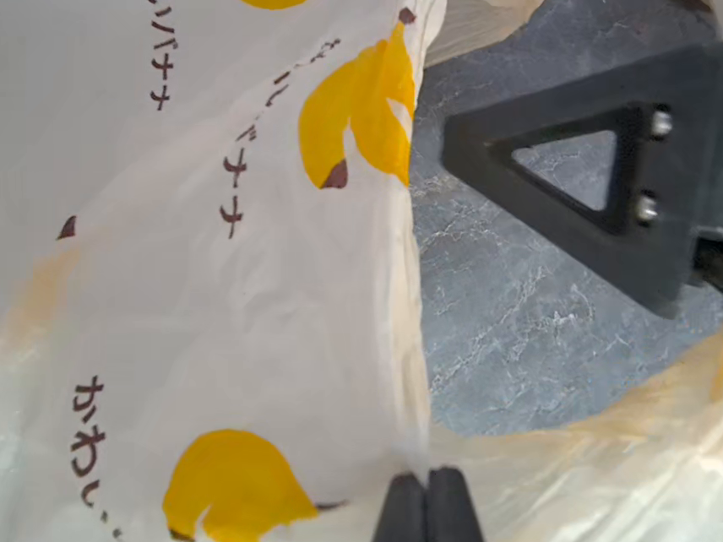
closer one? the spot at <511, 348> / the spot at <653, 127>
The spot at <653, 127>.
distance camera the spot at <604, 5>
43.9 centimeters.
Give the 3D distance separating the spot at <554, 22> and the spot at <511, 348>.
23.8 centimeters.
i need the depth for the spot at <554, 22>
41.8 centimeters.
Which one's nearer, the spot at <464, 411> or the spot at <660, 288>?
The spot at <660, 288>.
Give me the depth of the spot at <681, 182>.
14.0 centimeters.
Could you work out the distance between the spot at <660, 288> and the spot at <681, 182>?
2.6 centimeters.
